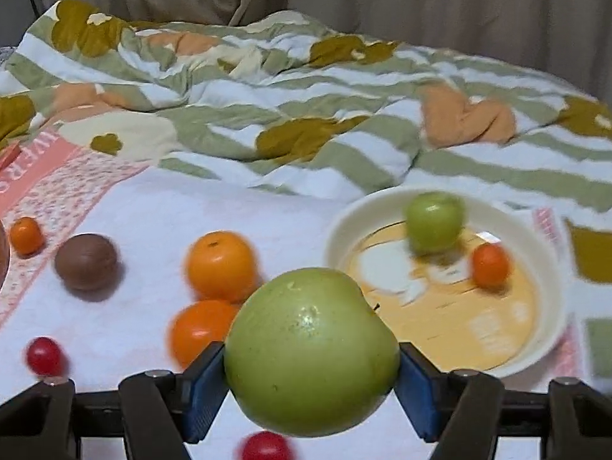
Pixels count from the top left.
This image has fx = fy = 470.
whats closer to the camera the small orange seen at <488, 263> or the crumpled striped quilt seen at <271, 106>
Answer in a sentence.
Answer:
The small orange seen at <488, 263> and the crumpled striped quilt seen at <271, 106> differ in depth, and the closer of them is the small orange.
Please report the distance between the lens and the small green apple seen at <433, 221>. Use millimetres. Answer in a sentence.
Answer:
Along the camera's viewing axis, the small green apple seen at <433, 221> is 366 mm out.
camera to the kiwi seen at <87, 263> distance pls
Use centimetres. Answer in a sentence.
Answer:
From where the picture was taken, the kiwi seen at <87, 263> is about 35.3 cm away.
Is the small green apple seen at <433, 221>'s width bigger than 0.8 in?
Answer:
yes
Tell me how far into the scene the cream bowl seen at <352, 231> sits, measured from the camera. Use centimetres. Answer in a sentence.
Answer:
The distance between the lens and the cream bowl seen at <352, 231> is 39.2 cm.
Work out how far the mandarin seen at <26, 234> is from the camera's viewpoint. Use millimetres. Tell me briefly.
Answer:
The depth of the mandarin seen at <26, 234> is 392 mm.
